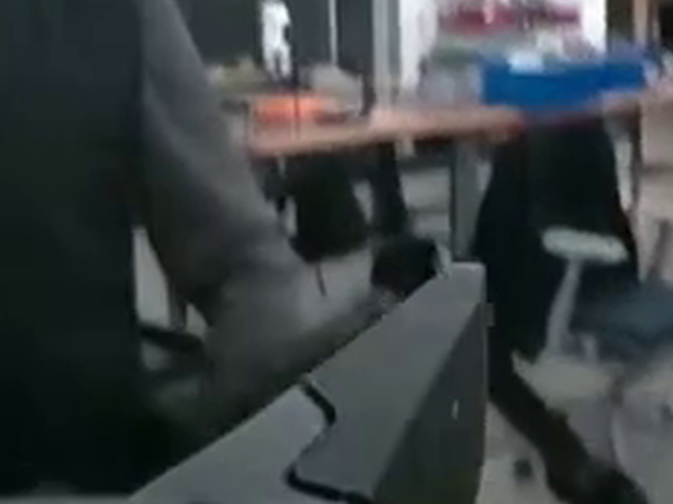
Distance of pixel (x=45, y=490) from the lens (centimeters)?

Somewhere near 88.8 cm.

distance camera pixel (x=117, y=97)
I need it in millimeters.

Maybe 867 mm.

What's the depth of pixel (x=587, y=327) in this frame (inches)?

Depth: 110.8 in.

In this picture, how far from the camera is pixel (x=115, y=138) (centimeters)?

Roughly 87.3 cm.

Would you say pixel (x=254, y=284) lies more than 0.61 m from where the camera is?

yes

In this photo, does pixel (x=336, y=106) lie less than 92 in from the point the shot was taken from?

no

